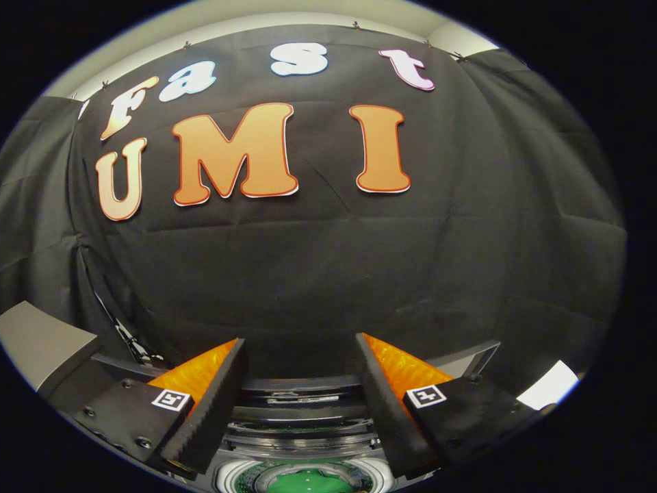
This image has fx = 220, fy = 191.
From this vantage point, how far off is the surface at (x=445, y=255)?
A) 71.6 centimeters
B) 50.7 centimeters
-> A) 71.6 centimeters
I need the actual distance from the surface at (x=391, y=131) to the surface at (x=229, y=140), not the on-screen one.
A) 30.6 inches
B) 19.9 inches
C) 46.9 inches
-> B) 19.9 inches
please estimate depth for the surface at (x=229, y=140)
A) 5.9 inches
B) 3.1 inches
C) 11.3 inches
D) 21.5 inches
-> D) 21.5 inches
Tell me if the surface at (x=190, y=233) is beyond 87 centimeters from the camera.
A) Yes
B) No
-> B) No
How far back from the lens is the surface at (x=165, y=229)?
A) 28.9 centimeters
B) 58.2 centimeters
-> B) 58.2 centimeters
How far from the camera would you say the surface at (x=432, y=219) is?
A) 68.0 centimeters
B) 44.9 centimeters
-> A) 68.0 centimeters
